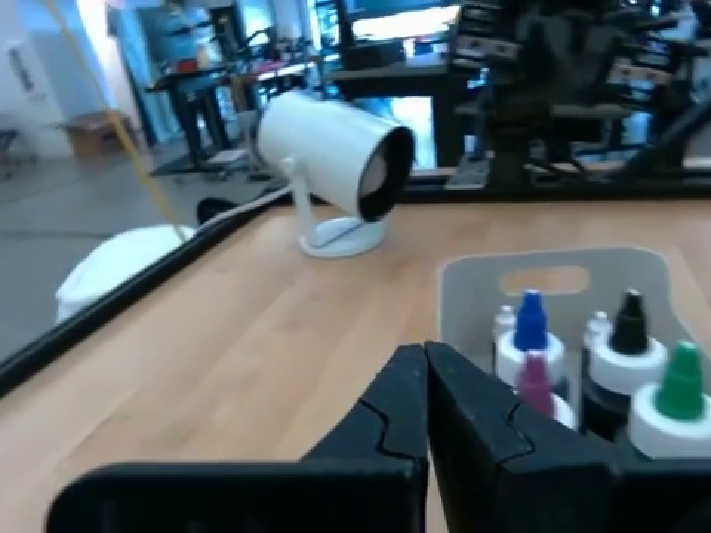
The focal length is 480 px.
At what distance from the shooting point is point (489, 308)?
329 millimetres

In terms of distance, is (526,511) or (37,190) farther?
(37,190)

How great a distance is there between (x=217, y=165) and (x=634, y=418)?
4645mm

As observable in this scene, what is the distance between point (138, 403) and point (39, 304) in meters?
2.62

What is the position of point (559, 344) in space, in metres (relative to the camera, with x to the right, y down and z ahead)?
(0.090, 0.034, 0.207)

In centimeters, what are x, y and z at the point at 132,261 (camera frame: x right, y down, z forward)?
(-57.4, -1.3, 125.9)

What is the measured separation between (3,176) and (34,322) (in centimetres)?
406.4

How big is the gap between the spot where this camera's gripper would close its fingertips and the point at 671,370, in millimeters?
103

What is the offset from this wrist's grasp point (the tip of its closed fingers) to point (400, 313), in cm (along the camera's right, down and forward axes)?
(2.7, 2.2, 32.8)

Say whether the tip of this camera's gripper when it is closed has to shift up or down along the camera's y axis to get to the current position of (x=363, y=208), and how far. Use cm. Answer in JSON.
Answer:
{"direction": "up", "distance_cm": 8.4}

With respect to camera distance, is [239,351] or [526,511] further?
[239,351]

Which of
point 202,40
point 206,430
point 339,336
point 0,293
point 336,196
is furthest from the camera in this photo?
point 202,40

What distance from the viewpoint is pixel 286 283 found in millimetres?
525

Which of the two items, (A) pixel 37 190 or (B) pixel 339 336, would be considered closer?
(B) pixel 339 336

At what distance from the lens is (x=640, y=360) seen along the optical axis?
0.19 metres

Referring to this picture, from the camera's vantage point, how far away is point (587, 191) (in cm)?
61.7

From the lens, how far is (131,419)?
36.0 cm

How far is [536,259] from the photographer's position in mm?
316

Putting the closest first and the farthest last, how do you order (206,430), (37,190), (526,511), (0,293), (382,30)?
1. (526,511)
2. (206,430)
3. (382,30)
4. (0,293)
5. (37,190)

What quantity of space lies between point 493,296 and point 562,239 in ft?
0.81

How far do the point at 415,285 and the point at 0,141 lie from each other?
606.1cm

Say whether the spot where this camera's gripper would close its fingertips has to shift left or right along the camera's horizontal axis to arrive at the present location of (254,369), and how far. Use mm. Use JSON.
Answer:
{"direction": "left", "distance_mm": 97}

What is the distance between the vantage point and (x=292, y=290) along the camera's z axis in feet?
1.66

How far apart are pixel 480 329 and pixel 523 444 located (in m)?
0.28

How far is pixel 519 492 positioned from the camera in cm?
5.3

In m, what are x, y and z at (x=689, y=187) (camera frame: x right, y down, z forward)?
(0.415, -0.098, 0.575)

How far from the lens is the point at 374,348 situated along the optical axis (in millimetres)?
393
